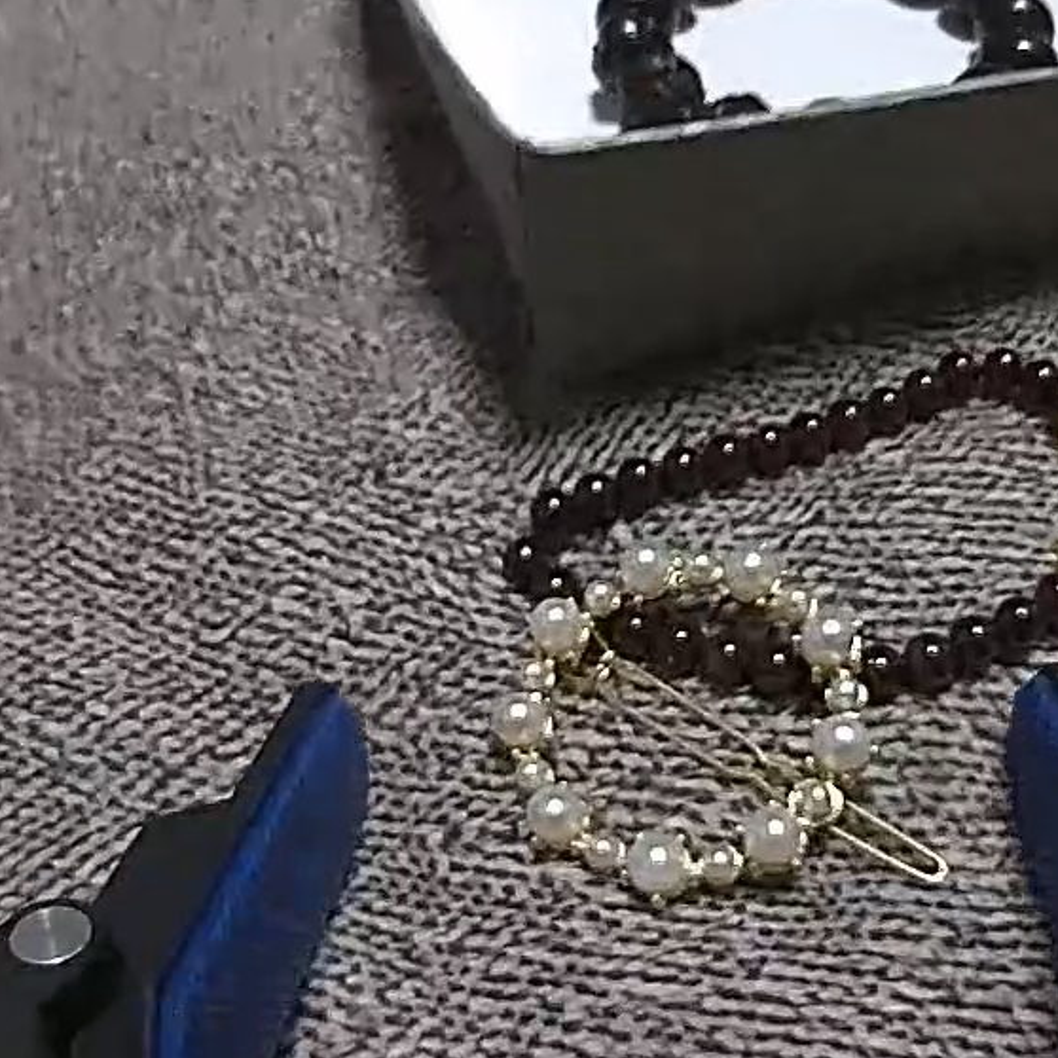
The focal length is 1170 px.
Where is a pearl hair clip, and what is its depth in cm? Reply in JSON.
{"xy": [567, 660], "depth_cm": 12.2}
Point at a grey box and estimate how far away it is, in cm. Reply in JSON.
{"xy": [672, 241], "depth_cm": 13.8}
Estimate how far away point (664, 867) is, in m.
0.10
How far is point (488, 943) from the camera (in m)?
0.10
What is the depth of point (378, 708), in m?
0.12
